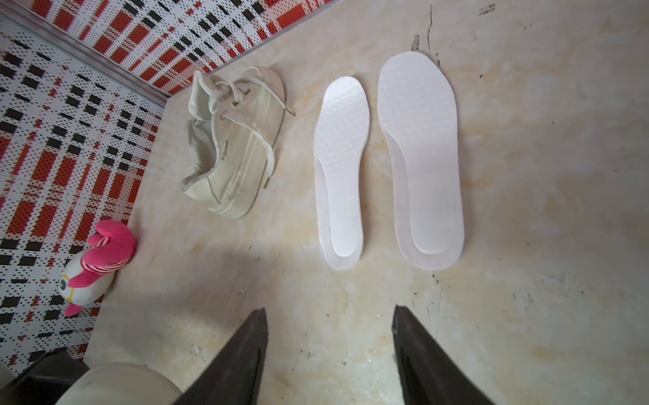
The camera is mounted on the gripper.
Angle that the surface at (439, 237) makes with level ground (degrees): 5
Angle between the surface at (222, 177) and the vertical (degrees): 10
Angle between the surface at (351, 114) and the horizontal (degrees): 4
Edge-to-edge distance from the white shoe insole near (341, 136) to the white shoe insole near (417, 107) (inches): 0.7
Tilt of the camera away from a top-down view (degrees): 36
